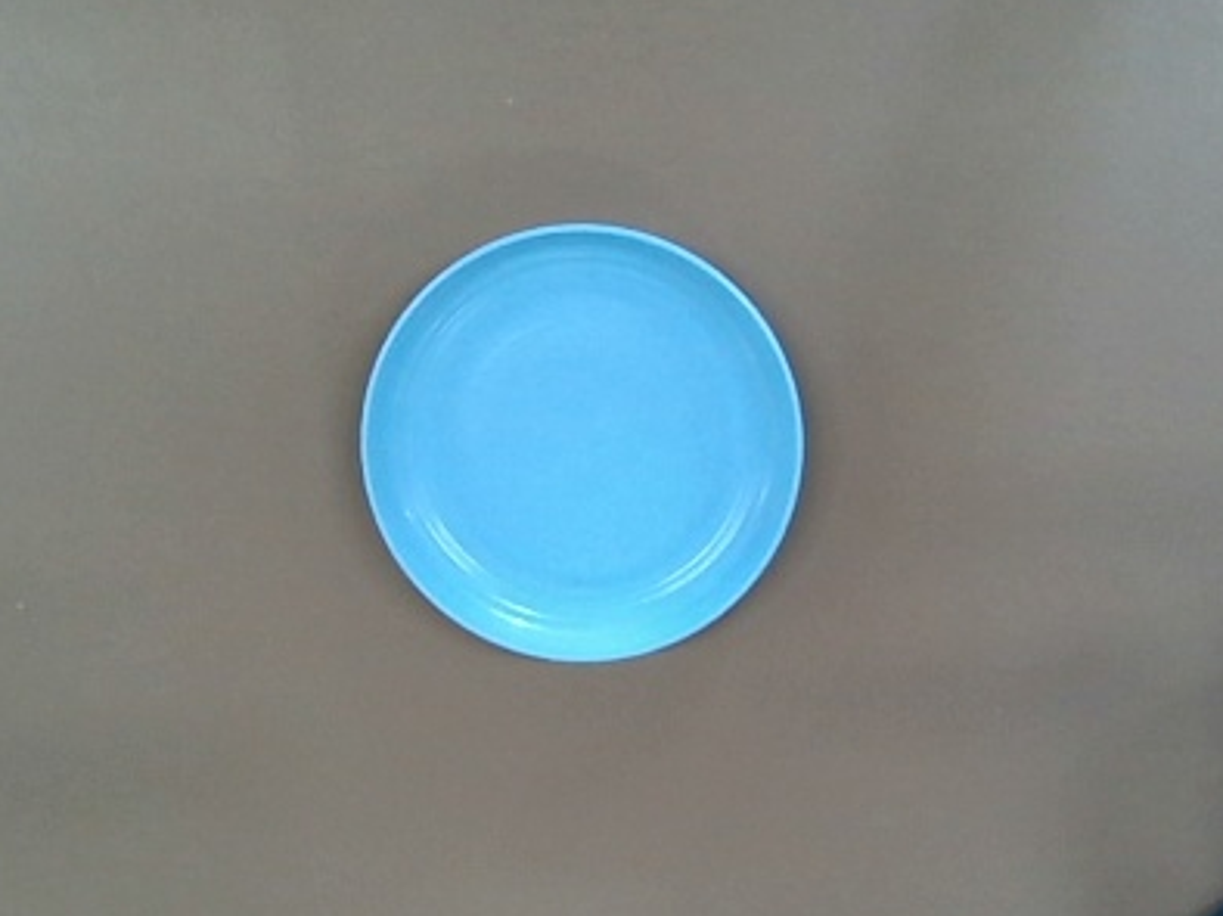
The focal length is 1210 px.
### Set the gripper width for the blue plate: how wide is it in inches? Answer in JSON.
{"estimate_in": 7.9}

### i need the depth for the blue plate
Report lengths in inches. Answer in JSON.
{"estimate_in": 21.9}

